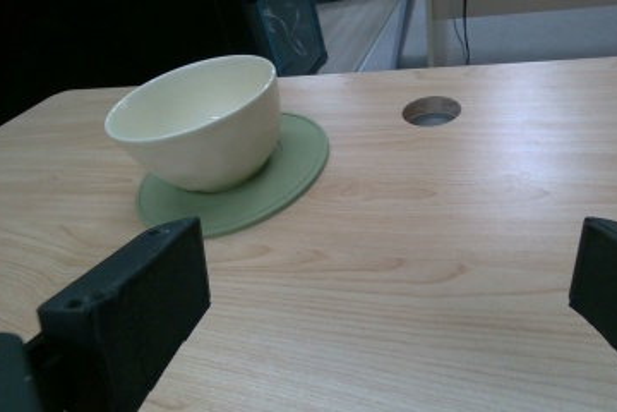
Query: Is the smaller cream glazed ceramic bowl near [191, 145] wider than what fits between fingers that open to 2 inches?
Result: Yes.
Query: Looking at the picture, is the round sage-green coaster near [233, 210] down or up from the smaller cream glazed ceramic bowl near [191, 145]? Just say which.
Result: Down.
